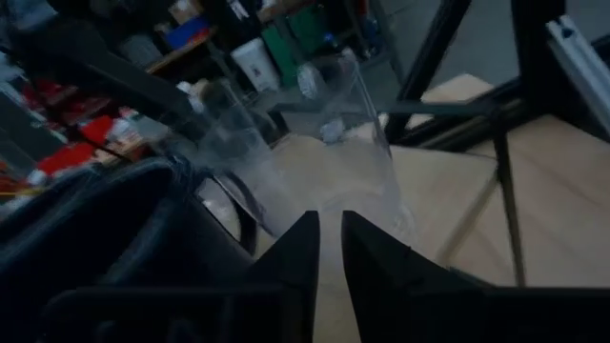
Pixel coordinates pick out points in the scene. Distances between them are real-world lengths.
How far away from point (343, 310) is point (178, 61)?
4054 millimetres

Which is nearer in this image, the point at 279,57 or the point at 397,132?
the point at 397,132

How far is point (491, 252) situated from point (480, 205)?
0.519ft

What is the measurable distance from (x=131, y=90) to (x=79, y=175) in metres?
0.202

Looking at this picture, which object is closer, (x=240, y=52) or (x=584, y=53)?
(x=584, y=53)

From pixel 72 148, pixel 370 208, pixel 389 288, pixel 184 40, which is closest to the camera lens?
pixel 389 288

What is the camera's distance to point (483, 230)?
0.963 feet

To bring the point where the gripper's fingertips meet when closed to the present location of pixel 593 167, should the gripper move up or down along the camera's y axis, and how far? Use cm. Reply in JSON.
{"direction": "up", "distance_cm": 2.6}

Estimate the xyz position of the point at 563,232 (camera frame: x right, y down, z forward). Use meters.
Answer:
(0.216, 0.049, 0.257)

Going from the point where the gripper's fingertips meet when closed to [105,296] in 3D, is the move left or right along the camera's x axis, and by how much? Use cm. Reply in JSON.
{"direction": "left", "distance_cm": 3.3}

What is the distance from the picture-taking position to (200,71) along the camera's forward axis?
3.739 m

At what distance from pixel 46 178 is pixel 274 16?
1.913m

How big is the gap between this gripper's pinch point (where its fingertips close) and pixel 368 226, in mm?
21

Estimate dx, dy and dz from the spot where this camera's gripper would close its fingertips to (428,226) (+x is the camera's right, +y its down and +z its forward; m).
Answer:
(0.048, 0.006, 0.038)

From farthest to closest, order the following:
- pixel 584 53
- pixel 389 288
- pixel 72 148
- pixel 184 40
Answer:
pixel 184 40 > pixel 72 148 > pixel 584 53 > pixel 389 288

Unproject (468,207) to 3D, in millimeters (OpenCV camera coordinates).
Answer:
(76, 16, 146)

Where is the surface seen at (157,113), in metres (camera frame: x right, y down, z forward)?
(-0.178, -0.072, 0.365)

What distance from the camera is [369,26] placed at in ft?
9.181

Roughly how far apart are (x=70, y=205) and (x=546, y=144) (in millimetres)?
420

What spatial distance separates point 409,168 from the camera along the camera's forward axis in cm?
18.5

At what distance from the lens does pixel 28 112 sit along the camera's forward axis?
3.755m

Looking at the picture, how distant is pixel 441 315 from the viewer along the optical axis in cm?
4.4

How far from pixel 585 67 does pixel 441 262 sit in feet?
0.986

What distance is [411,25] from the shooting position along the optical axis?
283.1 cm

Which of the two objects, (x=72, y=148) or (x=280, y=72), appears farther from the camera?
(x=280, y=72)

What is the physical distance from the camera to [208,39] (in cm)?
358.0

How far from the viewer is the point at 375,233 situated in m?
0.084
